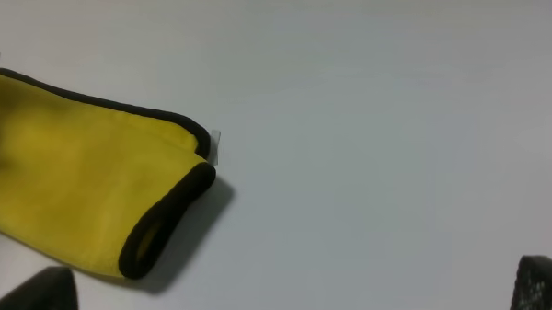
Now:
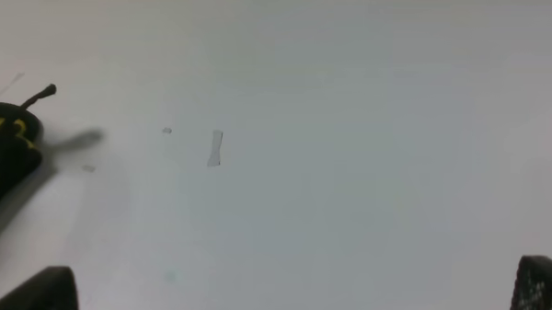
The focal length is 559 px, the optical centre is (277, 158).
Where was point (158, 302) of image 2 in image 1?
[157, 303]
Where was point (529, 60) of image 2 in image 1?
[527, 59]
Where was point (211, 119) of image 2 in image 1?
[209, 119]
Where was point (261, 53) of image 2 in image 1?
[259, 53]
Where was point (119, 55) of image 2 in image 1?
[116, 55]
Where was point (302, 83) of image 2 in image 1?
[300, 83]
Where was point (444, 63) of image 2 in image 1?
[442, 63]
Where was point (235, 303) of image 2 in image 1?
[234, 304]
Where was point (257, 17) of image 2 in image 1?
[254, 16]
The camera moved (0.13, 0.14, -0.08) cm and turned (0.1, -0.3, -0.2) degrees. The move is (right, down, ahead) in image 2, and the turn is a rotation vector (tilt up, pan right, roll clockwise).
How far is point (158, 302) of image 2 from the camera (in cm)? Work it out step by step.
Same point in image 1: (157, 303)
Lens distortion: small
With the camera's turn undone = (157, 303) rotated by (-0.1, 0.3, 0.2) degrees = (159, 303)
Shift in x = 159 - 158 = 1 px, too small to triangulate
Depth by eye ~ 40.8 cm
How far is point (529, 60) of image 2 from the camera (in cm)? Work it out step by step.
Same point in image 1: (527, 59)
Lens distortion: small
With the camera's turn undone = (527, 59) rotated by (-0.1, 0.3, 0.2) degrees = (531, 61)
Shift in x = 531 - 529 = 2 px, too small to triangulate
Depth by eye ~ 56.4 cm
